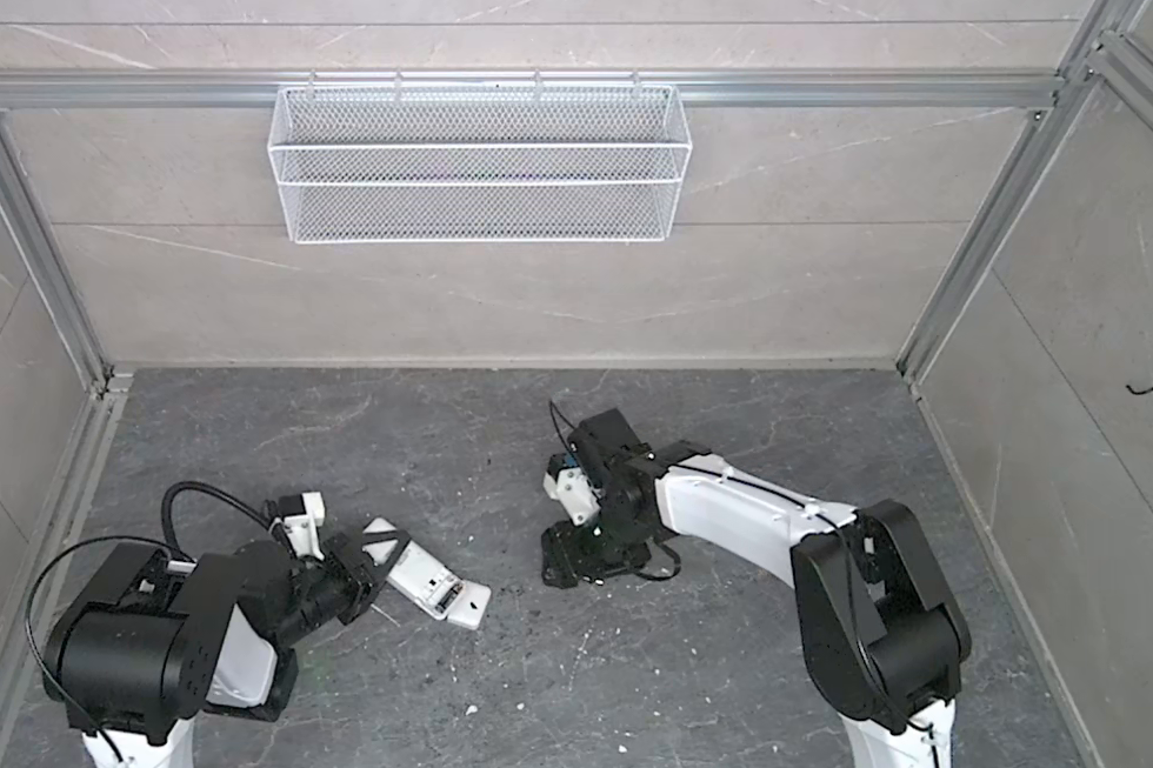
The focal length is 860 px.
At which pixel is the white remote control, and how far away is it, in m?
(420, 574), 0.941 m
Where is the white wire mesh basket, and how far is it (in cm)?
(612, 172), 89.9 cm
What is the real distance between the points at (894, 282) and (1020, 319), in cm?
16.2
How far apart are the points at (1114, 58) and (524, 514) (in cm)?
78.5
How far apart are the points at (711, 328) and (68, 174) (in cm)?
86.0
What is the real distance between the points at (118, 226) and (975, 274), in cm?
110.4
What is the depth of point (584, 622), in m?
0.978
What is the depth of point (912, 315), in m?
1.207
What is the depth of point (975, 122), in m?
0.988
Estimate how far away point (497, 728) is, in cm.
89.9
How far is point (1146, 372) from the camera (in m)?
0.865
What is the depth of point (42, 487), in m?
1.153
